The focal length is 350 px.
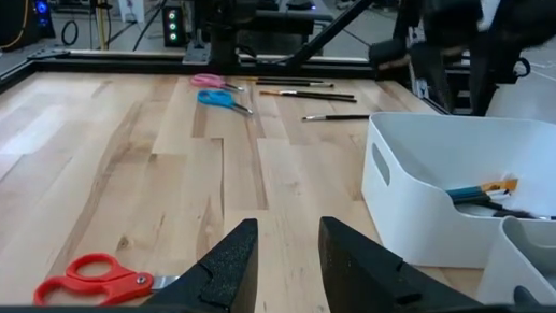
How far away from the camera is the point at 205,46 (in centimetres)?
77.6

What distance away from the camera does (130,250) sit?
10.60 inches

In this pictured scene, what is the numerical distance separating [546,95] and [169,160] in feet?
12.627

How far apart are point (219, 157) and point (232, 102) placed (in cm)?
17.4

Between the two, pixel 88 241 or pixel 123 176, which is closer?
pixel 88 241

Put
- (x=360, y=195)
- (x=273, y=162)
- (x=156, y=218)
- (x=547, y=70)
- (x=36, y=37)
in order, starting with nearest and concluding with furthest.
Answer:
(x=156, y=218), (x=360, y=195), (x=273, y=162), (x=36, y=37), (x=547, y=70)

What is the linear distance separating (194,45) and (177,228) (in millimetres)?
595

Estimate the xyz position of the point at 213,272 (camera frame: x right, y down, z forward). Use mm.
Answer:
(-13, 23, 68)

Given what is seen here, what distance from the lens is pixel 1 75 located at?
0.556 metres

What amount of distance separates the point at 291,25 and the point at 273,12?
0.069 metres

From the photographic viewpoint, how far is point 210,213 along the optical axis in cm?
32.0

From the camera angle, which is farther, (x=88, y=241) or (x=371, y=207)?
(x=371, y=207)

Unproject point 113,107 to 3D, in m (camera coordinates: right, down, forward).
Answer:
(-0.251, -0.075, 0.519)

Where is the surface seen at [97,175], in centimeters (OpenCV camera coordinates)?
(-19.2, 2.0, 35.7)

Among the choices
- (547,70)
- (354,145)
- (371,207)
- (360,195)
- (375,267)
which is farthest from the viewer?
(547,70)

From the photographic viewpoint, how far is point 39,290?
0.223 metres

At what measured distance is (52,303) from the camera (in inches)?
8.63

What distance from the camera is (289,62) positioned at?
2.333 ft

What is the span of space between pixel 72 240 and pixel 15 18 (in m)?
4.106

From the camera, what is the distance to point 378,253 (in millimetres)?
80

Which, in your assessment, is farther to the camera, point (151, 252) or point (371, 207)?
point (371, 207)

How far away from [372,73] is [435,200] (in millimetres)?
539

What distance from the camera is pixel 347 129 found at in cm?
51.1
